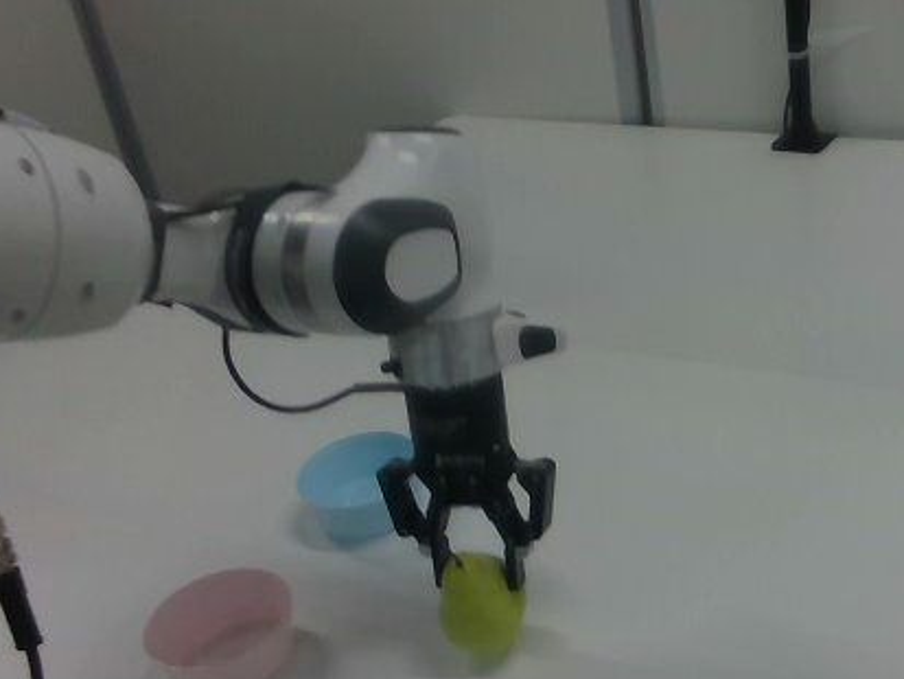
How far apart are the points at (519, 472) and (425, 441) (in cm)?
7.5
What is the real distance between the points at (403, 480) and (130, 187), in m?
0.392
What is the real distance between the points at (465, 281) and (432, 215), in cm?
6.9
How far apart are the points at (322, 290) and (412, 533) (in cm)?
25.7
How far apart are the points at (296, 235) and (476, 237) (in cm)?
13.6
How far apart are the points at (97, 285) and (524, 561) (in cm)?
44.3
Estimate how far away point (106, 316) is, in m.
0.694
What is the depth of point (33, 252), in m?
0.635
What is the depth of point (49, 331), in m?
0.677
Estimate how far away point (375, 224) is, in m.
0.850
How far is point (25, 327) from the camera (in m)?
0.660
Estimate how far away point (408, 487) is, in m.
1.035
